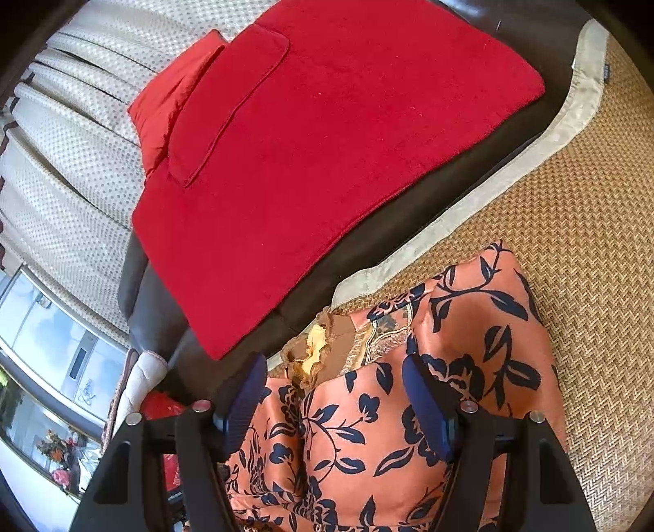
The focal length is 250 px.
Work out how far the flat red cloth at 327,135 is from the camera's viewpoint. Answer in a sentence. The flat red cloth at 327,135 sits about 33.0 cm away.
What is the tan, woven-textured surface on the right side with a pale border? A woven mat or rug
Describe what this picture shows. A robot or hand-held gripper reaches toward fabric with a dark leaf pattern, near a dark sofa draped in red cloth beside a woven floor covering.
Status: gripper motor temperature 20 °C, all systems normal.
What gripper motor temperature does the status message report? 20 °C
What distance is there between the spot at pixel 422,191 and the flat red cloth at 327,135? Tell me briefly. Roughly 16.1 cm in a straight line.
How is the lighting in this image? The scene is evenly lit and bright enough to see the fabrics clearly.
